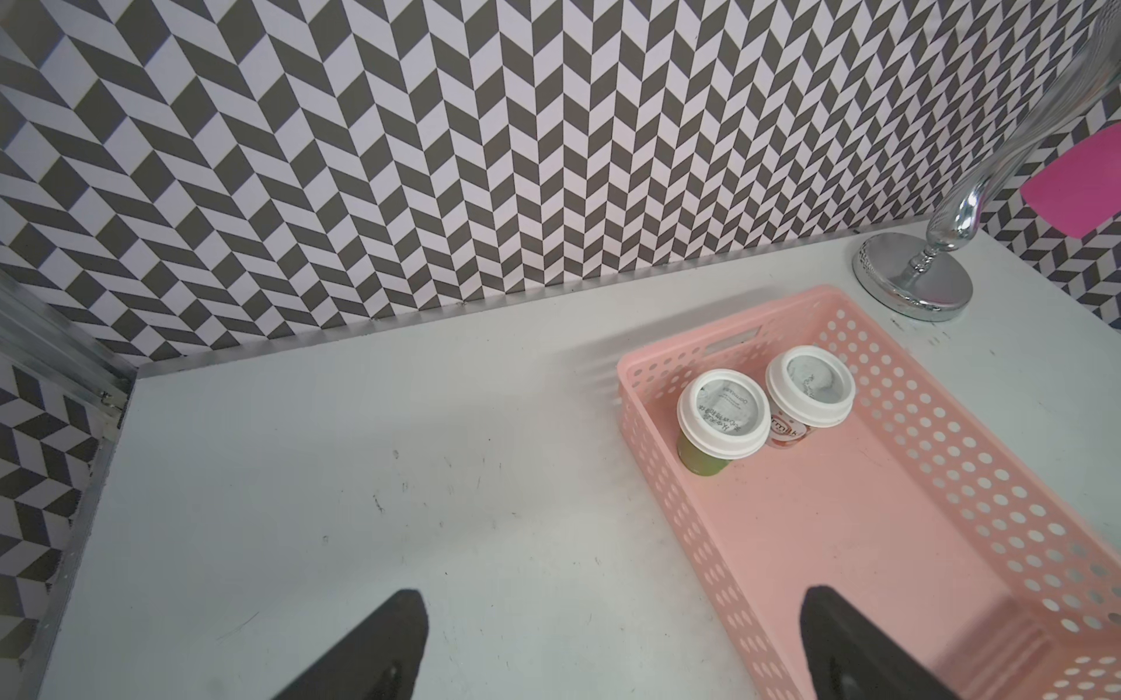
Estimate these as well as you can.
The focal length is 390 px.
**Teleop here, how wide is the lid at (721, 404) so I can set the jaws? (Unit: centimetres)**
Close to 6.9 centimetres.

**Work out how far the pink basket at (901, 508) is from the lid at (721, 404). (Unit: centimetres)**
Looks like 20.1 centimetres.

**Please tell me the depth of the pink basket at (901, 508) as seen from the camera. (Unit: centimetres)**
Somewhere near 35.8 centimetres.

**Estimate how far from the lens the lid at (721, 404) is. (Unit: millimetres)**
About 321 millimetres.

